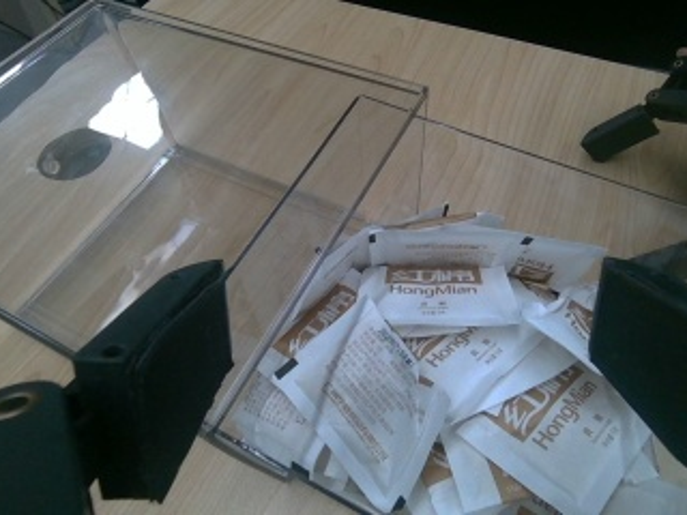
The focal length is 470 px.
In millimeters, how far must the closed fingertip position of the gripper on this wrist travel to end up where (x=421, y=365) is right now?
79

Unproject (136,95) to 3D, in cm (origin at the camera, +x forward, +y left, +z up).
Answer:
(29.1, 12.7, 10.0)

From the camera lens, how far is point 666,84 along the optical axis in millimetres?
271

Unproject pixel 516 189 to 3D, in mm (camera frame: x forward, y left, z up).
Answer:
(195, -73, 29)

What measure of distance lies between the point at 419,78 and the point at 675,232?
0.237m

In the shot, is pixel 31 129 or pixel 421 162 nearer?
pixel 421 162

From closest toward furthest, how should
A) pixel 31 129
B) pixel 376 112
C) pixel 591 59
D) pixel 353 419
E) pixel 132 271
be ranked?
pixel 353 419 < pixel 376 112 < pixel 31 129 < pixel 132 271 < pixel 591 59

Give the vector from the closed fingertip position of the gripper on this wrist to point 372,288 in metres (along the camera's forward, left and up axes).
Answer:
(0.098, 0.001, -0.007)

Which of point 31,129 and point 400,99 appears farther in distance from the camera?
point 31,129

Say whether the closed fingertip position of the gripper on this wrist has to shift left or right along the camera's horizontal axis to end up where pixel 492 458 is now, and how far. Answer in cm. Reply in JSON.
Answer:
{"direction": "right", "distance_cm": 3.8}

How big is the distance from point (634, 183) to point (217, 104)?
0.264 meters

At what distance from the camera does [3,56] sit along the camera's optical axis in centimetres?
145.9

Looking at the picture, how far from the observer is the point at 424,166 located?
0.678ft

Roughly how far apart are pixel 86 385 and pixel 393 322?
0.136m

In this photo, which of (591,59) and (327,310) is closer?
(327,310)

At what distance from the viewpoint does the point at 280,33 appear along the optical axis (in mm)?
406

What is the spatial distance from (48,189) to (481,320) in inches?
9.85

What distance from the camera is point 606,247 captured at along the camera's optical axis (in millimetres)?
199

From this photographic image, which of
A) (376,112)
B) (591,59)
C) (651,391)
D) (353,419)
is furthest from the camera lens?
(591,59)

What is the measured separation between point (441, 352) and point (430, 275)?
0.042m

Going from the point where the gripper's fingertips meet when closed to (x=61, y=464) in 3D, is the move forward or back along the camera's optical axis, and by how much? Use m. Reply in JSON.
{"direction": "back", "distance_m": 0.062}

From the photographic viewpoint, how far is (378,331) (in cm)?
18.2

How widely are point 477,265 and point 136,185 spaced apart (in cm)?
23.8

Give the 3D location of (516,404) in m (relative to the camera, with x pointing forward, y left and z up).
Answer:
(0.171, -0.065, -0.055)

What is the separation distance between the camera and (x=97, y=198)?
31.4cm

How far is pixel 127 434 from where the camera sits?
0.217ft

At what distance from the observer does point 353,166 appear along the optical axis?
7.22 inches
